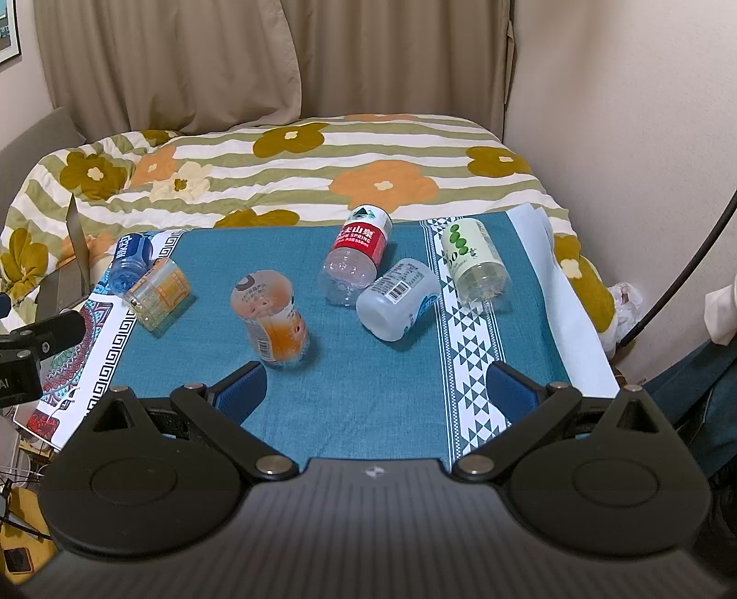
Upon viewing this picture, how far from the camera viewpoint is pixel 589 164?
0.822m

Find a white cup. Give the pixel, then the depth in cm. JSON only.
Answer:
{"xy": [399, 300], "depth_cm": 32.7}

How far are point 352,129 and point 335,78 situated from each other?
0.370 metres

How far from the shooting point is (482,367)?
13.13 inches

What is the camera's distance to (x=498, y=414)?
29.8 centimetres

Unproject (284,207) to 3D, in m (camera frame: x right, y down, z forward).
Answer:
(-0.229, -0.197, 0.859)

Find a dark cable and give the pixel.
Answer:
(682, 277)

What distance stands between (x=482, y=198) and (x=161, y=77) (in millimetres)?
1468

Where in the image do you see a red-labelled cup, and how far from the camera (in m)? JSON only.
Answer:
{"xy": [357, 258], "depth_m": 0.370}

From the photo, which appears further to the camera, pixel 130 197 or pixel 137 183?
pixel 137 183

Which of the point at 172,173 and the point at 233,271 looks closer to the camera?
the point at 233,271

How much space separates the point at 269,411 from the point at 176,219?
78.0 cm

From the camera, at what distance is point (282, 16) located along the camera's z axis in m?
0.950

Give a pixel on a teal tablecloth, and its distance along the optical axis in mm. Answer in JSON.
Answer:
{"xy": [378, 369], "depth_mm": 339}

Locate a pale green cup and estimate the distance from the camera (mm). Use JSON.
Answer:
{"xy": [475, 263], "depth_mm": 356}

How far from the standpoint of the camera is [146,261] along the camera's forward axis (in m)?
0.408

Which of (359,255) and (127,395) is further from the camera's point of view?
(359,255)

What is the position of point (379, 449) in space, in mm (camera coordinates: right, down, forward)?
(6, 148, 281)

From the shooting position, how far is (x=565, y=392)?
80 millimetres

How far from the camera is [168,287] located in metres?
0.363

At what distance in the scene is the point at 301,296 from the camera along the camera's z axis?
1.342ft

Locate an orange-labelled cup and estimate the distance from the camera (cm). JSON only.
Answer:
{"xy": [272, 318], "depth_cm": 28.7}

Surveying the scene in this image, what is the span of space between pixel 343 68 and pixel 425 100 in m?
0.390
